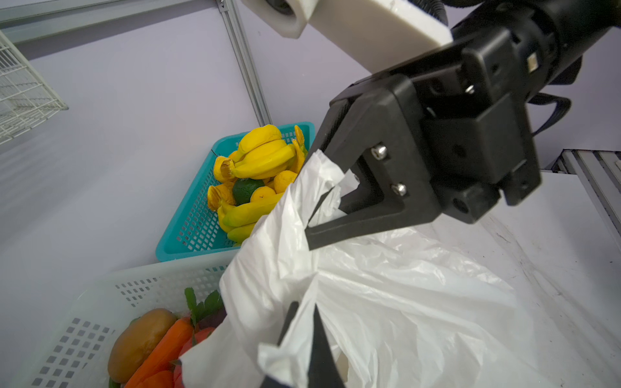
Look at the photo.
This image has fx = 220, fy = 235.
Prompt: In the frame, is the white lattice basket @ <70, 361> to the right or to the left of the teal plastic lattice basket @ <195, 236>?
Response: left

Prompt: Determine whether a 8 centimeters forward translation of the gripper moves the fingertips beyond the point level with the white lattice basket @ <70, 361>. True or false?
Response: false

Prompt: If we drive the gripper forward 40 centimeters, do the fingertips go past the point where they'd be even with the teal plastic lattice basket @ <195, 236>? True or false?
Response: true

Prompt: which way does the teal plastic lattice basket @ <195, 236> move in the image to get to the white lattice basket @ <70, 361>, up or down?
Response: down

